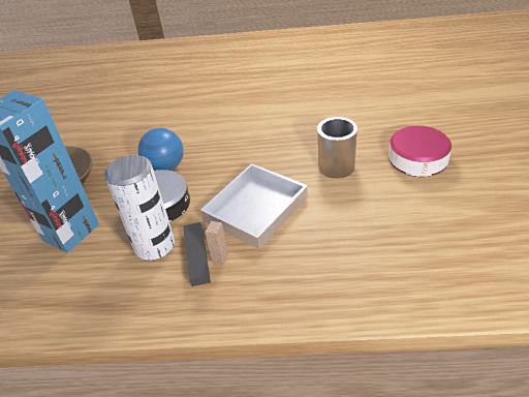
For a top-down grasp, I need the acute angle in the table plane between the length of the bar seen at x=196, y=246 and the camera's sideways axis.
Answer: Around 78°.
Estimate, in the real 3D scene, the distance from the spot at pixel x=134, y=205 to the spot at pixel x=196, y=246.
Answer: Around 10.1 centimeters.
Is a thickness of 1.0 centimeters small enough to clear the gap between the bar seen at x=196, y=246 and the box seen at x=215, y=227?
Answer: No.
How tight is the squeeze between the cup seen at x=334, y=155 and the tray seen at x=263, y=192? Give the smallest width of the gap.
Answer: Around 5.1 centimeters.
